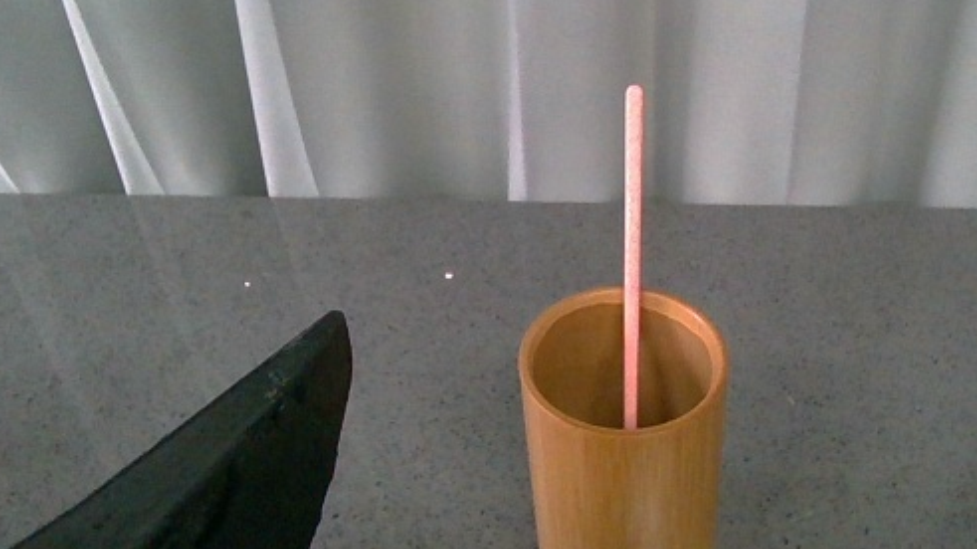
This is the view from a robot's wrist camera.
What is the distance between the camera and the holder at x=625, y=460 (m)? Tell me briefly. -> About 0.287 metres.
